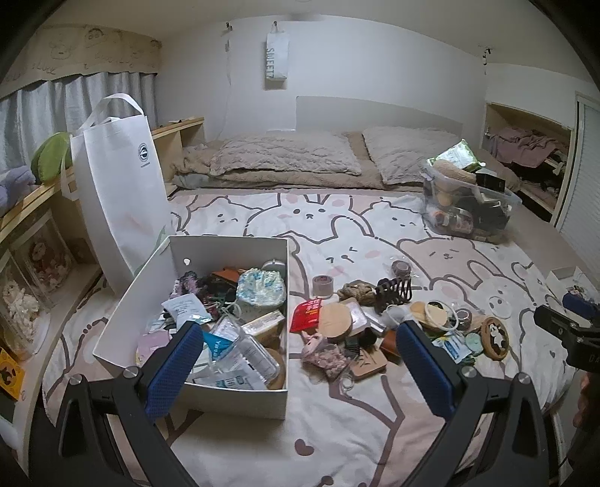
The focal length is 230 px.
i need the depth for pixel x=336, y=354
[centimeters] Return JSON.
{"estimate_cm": 33}

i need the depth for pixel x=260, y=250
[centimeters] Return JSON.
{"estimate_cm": 46}

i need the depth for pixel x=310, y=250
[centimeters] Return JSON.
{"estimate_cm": 61}

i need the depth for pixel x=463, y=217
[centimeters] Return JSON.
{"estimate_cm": 62}

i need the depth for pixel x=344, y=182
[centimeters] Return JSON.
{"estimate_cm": 95}

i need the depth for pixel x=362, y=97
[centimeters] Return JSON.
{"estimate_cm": 108}

